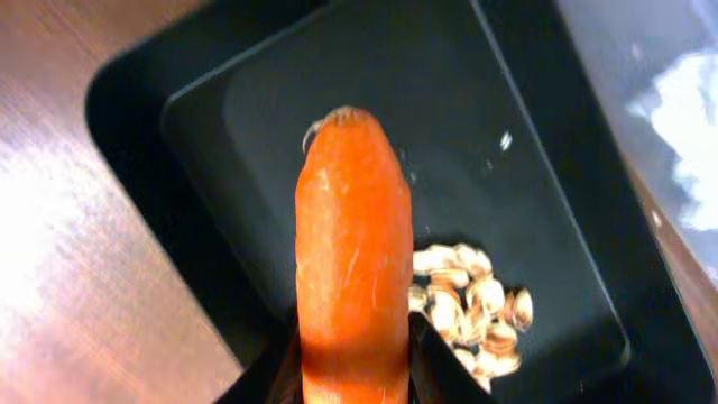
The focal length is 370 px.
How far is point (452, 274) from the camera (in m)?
0.201
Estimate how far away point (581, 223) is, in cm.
19.7
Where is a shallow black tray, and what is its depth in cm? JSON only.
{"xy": [258, 124], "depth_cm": 19.1}
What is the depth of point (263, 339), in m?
0.187
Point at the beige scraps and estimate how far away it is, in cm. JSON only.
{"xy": [471, 303], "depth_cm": 20.4}
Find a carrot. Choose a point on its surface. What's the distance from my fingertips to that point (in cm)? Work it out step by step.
Where the fingertips would meet: at (354, 331), depth: about 9.5 cm
Carrot: at (350, 258), depth: about 6.9 cm
Forward = object depth - fingertip depth = 6.9 - 9.5 = -2.6 cm
Right of the fingertips: about -0.1 cm
Down from the fingertips: about -2.3 cm
Distance = sqrt(forward^2 + right^2 + down^2) = sqrt((-2.6)^2 + (-0.1)^2 + (-2.3)^2) = 3.5 cm
